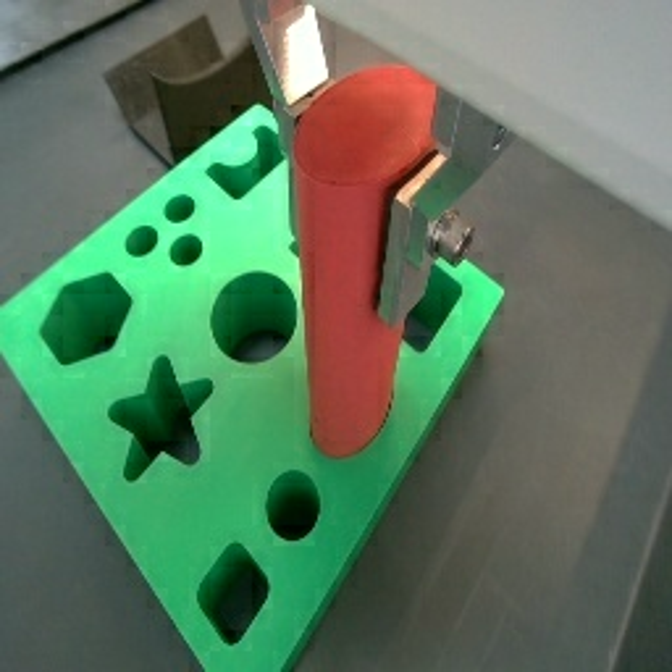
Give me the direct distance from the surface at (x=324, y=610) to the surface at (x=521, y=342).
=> 206 mm.
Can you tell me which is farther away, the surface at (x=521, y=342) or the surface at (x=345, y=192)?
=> The surface at (x=521, y=342).
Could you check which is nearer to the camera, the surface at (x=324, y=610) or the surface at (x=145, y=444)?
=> The surface at (x=324, y=610).
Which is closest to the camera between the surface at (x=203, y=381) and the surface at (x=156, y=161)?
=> The surface at (x=203, y=381).
